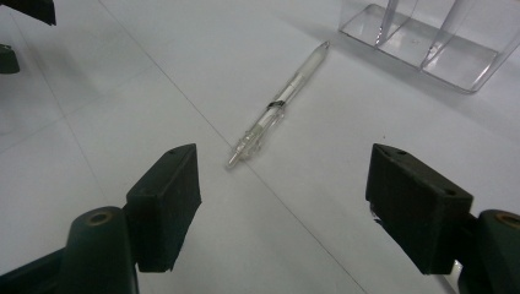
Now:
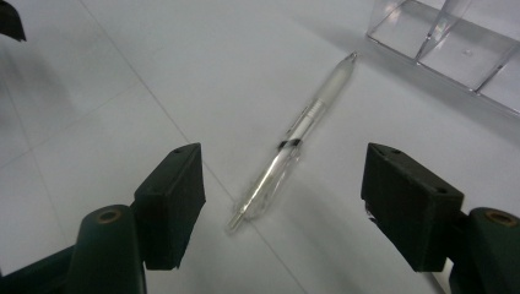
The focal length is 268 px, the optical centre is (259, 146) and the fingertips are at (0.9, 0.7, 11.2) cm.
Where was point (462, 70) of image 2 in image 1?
[411, 54]
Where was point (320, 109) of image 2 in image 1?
[300, 81]
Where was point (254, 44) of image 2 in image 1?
[248, 36]
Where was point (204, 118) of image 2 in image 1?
[209, 90]
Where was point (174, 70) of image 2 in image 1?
[183, 56]
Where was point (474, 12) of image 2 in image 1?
[420, 13]
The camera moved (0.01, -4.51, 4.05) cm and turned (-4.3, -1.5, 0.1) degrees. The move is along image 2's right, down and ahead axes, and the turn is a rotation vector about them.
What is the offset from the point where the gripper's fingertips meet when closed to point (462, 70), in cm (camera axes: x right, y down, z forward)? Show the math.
Match in image 1: (411, 54)
Lens distortion: small
With the camera's turn undone = (411, 54) rotated by (4.3, 1.5, -0.1) degrees = (425, 29)
Parallax in y = 29 - 70 = -41 px
Pixels from centre = 29 - 146 = -117 px
Depth = (focal length * move down - pixels from centre * move ahead) / parallax = (268 * (-4.51) - (-117) * 4.05) / (-41) = (-1208.68 - (-473.85)) / (-41) = -734.83 / (-41) = 17.9 cm
Right of the camera ~ 13.7 cm
Down from the camera ~ -5.2 cm
Offset = (right, down, depth) - fingertips = (13.7, -5.2, 17.9) - (0.9, 0.7, 11.2) = (12.8, -5.9, 6.7) cm
Between the fingers? no
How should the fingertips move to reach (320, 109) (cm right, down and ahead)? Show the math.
Match in image 1: (300, 81)
Lens distortion: small
With the camera's turn undone = (300, 81) rotated by (4.3, 1.5, -0.1) degrees = (308, 59)
Parallax in y = 59 - 109 = -50 px
Pixels from centre = 59 - 146 = -87 px
Depth = (focal length * move down - pixels from centre * move ahead) / parallax = (268 * (-4.51) - (-87) * 4.05) / (-50) = (-1208.68 - (-352.35)) / (-50) = -856.33 / (-50) = 17.1 cm
Right of the camera = (x - centre x) * depth / focal length = (320 - 259) * 17.1 / 268 = 3.9 cm
Down from the camera = (y - centre y) * depth / focal length = (109 - 146) * 17.1 / 268 = -2.4 cm
Offset = (right, down, depth) - fingertips = (3.9, -2.4, 17.1) - (0.9, 0.7, 11.2) = (3.0, -3.1, 5.9) cm
Between the fingers? no
